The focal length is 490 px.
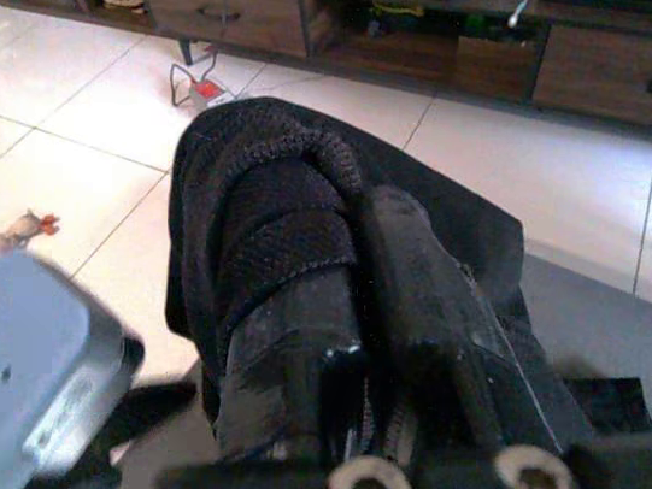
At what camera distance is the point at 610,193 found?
1.045m

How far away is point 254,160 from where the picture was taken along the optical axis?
0.086m

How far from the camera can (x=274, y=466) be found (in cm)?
6.0

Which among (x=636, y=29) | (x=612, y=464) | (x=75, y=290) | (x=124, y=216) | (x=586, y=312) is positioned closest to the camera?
(x=612, y=464)

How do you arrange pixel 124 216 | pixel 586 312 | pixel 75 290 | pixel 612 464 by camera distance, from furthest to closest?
pixel 124 216
pixel 586 312
pixel 75 290
pixel 612 464

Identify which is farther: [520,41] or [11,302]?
[520,41]

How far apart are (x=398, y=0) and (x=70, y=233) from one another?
956mm

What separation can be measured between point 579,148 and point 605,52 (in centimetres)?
28.1

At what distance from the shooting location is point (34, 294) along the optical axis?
0.114 m

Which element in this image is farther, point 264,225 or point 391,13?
point 391,13

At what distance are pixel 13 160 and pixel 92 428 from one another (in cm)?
157.2

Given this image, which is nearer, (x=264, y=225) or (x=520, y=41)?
(x=264, y=225)

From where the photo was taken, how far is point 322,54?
4.074 feet

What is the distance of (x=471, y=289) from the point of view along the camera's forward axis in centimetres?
6.7

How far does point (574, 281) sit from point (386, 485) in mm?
566

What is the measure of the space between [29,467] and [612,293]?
0.578 meters

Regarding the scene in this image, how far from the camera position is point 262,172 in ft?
0.274

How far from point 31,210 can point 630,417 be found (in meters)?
1.377

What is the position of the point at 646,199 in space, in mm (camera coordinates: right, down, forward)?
(677, -95, 1025)

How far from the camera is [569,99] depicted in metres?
0.991

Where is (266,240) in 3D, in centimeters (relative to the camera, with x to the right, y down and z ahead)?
(-0.8, -0.1, 6.9)

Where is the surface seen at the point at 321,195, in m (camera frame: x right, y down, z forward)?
(-0.001, -0.008, 0.078)

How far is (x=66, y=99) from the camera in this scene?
1.547 m
